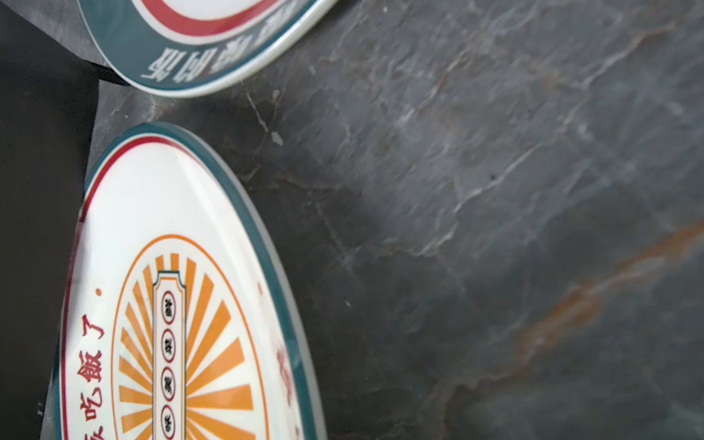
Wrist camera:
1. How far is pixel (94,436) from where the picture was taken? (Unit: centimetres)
It's 18.6 cm away.
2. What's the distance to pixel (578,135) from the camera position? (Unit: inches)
Roughly 3.5 in.
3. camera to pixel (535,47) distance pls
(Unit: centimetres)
I'd say 9.4 cm.
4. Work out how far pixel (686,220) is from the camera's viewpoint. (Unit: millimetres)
Its depth is about 80 mm.
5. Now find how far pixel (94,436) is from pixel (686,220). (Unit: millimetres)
Around 235 mm, point to point.
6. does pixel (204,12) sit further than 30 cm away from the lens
nope
